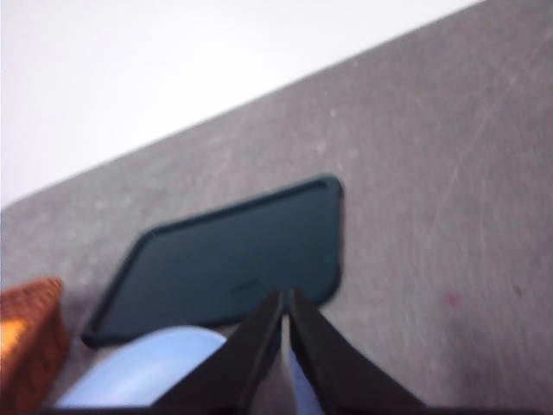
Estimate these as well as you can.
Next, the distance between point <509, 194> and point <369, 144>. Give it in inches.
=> approx. 6.7 in
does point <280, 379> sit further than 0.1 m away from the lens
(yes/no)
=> yes
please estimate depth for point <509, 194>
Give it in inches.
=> approx. 11.5 in
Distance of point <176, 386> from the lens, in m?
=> approx. 0.071 m
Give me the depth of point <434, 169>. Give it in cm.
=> approx. 35.3 cm
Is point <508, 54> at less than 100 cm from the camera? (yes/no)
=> yes
